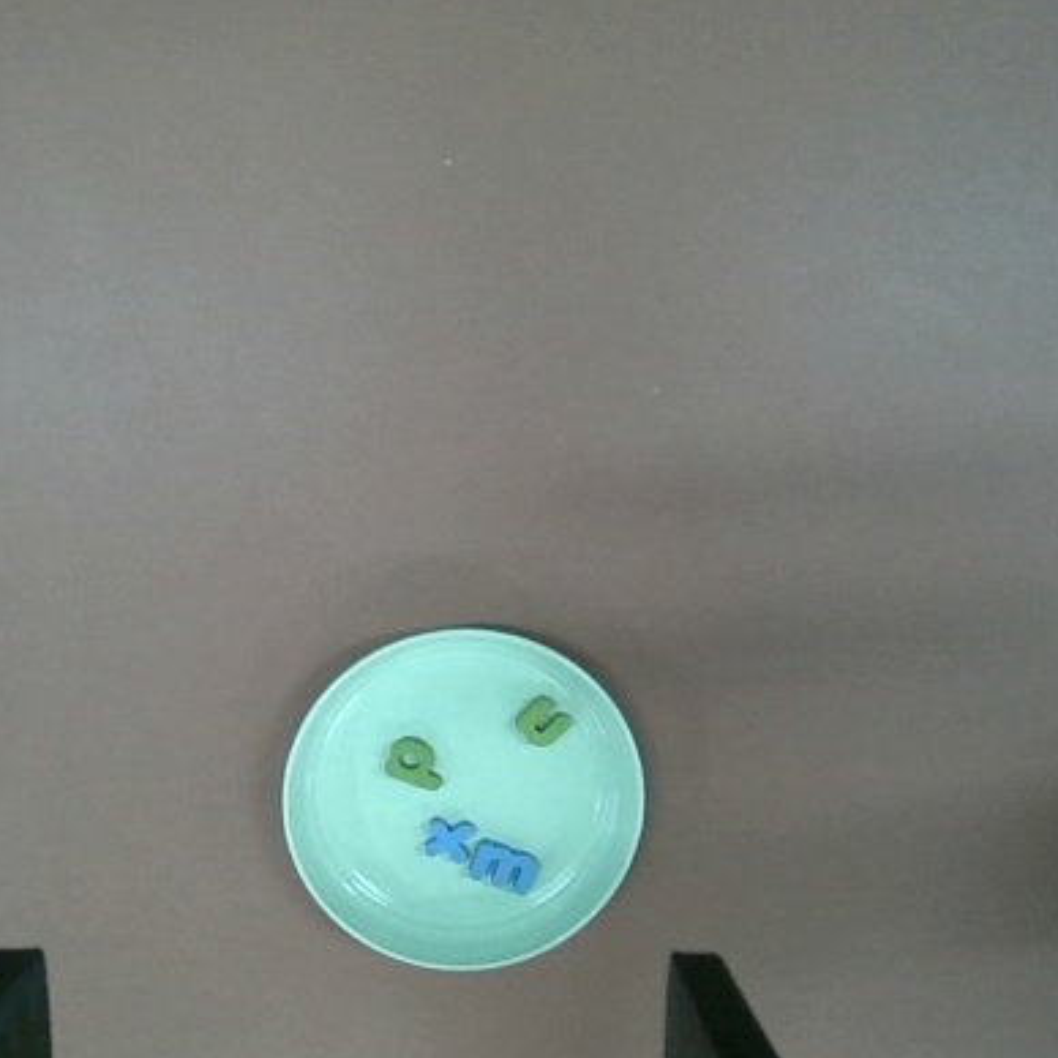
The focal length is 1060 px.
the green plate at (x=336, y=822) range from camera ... 23.9in
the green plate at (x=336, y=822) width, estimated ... 7.9in
